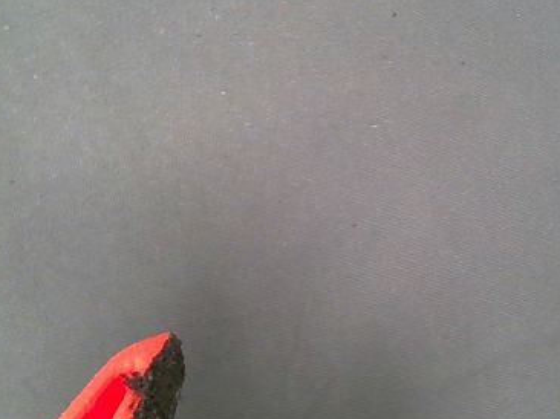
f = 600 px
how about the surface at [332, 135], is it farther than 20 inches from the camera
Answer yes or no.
No
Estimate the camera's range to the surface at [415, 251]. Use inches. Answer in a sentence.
From the viewpoint of this photo, the surface at [415, 251] is 7.9 inches away.
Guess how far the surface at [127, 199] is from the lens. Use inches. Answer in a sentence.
As far as I can tell, the surface at [127, 199] is 7.1 inches from the camera.
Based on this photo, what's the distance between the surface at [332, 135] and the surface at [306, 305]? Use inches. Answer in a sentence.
The distance from the surface at [332, 135] to the surface at [306, 305] is 2.2 inches.
